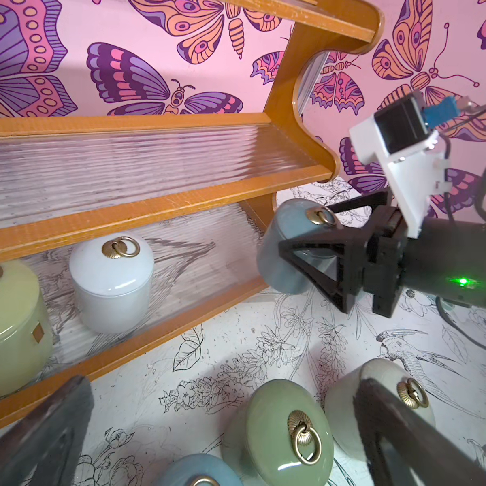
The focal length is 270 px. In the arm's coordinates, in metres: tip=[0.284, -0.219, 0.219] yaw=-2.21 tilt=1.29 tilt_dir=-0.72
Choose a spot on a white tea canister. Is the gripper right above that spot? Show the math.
White tea canister: pixel (112, 262)
Spot straight below the gripper: (172, 465)
Error right in the picture ≈ -0.076 m
Error up in the picture ≈ 0.129 m
Picture right, in the arm's axes = (cos(yaw), sin(yaw)) = (cos(-2.21), sin(-2.21)) = (-0.597, -0.803)
Picture up, in the arm's axes = (-sin(yaw), cos(yaw)) = (0.803, -0.597)
Move = error right × picture right + error up × picture up = -0.076 × (-0.597, -0.803) + 0.129 × (0.803, -0.597) = (0.149, -0.016) m
Goal = tip + move = (0.284, -0.219) + (0.149, -0.016) = (0.433, -0.235) m
Distance to move = √(0.149² + (-0.016)²) = 0.150 m
Lined up (within 0.02 m)? 0.150 ≥ 0.02, so no
